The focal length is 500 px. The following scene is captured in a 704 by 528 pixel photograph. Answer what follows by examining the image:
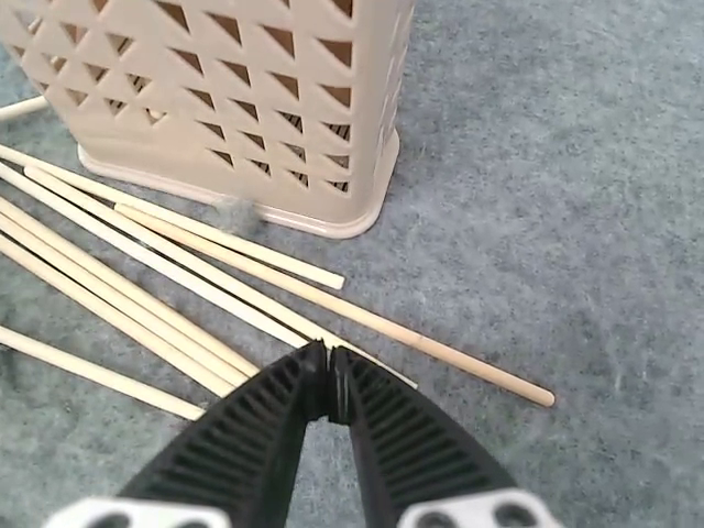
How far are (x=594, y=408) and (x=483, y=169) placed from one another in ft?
0.359

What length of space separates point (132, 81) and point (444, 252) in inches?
5.21

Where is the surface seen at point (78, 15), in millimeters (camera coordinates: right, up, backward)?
(-77, 70, -144)

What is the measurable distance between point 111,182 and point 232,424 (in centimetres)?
16.3

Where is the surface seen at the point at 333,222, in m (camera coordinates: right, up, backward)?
(-0.006, 0.015, -0.208)

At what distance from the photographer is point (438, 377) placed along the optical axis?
0.613 feet

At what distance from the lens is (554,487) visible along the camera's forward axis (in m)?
0.172

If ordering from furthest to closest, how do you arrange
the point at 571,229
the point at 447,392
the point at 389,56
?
the point at 571,229, the point at 447,392, the point at 389,56

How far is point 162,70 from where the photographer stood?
0.155 meters

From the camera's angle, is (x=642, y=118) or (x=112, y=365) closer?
(x=112, y=365)

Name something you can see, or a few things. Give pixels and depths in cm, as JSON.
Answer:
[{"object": "basket", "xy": [319, 160], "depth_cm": 17.3}]

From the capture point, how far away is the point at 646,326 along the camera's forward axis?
19.7 centimetres

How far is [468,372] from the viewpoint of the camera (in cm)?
18.8

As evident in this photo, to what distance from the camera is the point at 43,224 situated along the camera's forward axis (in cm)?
20.5

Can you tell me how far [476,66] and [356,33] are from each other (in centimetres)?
15.4

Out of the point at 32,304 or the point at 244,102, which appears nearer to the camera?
the point at 244,102

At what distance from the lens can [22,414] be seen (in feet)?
0.580

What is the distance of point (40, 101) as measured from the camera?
9.31 inches
